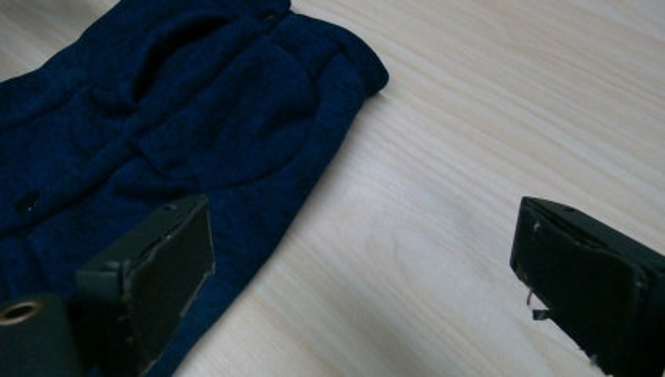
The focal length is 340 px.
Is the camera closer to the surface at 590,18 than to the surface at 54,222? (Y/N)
N

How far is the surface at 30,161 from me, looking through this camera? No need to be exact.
about 190 millimeters

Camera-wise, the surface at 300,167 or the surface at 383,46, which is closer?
the surface at 300,167

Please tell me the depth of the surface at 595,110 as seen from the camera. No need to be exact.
about 205 millimeters

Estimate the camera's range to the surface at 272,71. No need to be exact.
about 185 millimeters

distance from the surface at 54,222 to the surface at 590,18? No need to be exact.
about 357 millimeters

